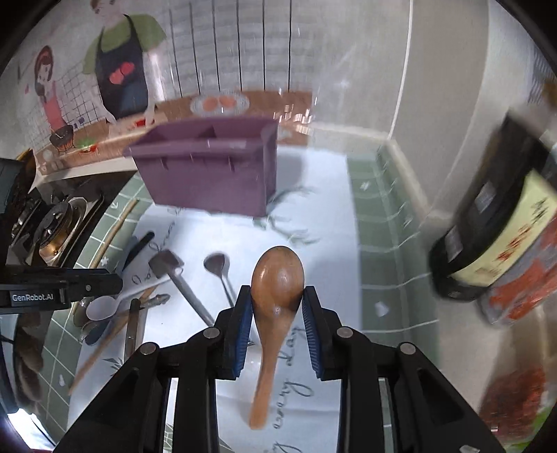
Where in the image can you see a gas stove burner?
(52, 230)

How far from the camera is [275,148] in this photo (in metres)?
0.24

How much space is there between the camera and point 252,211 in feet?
0.85

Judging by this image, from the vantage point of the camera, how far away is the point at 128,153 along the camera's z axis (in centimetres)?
20.7

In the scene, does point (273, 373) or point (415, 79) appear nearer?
point (273, 373)

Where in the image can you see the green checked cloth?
(386,216)

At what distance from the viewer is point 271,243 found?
24.0 centimetres

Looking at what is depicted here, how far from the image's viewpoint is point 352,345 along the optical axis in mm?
69

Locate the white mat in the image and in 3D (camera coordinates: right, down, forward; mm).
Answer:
(323, 223), at (57, -17, 260)

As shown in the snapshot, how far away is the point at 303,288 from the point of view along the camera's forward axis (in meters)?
0.12

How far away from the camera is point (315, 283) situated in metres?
0.21

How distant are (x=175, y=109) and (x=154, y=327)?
0.39 metres

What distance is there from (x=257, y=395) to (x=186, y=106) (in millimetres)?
446

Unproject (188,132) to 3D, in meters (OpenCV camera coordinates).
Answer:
(-0.129, -0.150, 0.263)

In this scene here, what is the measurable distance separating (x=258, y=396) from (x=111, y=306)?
20.2 cm

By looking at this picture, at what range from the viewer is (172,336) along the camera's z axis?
173mm

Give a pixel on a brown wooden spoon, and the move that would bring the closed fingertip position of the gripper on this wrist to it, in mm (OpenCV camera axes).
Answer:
[277,278], offset (-1, -15, -20)

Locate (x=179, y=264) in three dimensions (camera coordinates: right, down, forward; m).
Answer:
(-0.112, 0.031, 0.225)

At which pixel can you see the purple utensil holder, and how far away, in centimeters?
(209, 167), 21.7 centimeters

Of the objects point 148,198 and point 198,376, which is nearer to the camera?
point 198,376

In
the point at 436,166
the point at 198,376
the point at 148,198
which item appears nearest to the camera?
the point at 198,376

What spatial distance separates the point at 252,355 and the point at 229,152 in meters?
0.19
